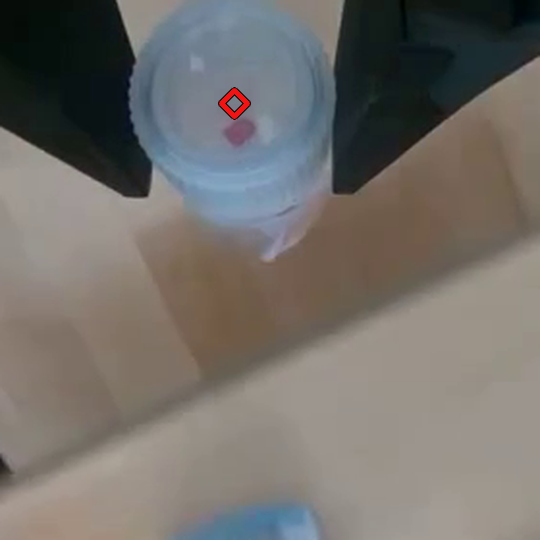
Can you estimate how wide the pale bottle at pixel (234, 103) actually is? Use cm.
3cm
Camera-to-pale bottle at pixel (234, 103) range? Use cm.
9cm
